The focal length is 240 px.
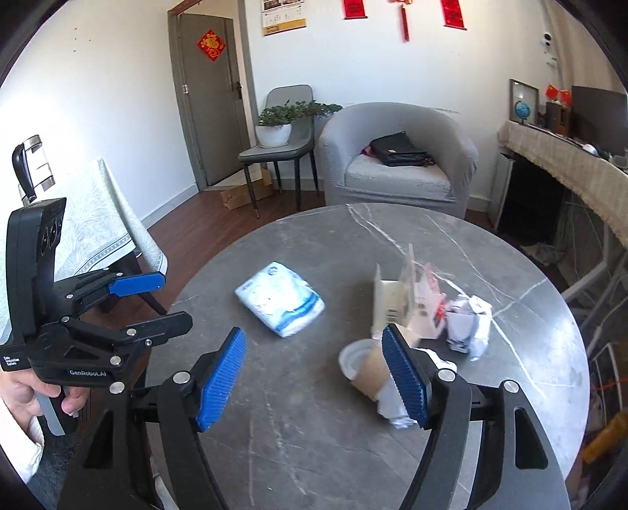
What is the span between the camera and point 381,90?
3.841ft

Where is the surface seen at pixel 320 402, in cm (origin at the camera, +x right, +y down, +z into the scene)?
(0.5, 10.1, 15.6)

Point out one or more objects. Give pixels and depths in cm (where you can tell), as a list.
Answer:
- cup (365, 369): 13.8 cm
- carton (397, 302): 21.0 cm
- white cloth (94, 232)

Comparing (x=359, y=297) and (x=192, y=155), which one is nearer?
(x=359, y=297)

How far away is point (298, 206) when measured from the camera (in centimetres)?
138.9

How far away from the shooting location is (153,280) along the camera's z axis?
19.7 centimetres

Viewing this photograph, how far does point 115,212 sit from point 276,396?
63.2 centimetres

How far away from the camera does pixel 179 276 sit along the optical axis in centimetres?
114.0

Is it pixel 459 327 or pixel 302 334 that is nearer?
pixel 459 327

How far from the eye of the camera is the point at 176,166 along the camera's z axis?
187.1cm

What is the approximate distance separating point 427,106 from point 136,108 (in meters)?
2.174

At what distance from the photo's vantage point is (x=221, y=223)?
1.548 m

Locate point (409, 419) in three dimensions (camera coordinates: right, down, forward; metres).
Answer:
(0.060, 0.097, 0.119)

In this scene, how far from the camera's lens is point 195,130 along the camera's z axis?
6.202ft

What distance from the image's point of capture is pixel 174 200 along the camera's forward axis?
193.5 centimetres

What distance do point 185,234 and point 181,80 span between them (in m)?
1.547

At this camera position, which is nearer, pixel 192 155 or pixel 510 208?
pixel 510 208

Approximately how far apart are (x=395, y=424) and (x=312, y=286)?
161 mm
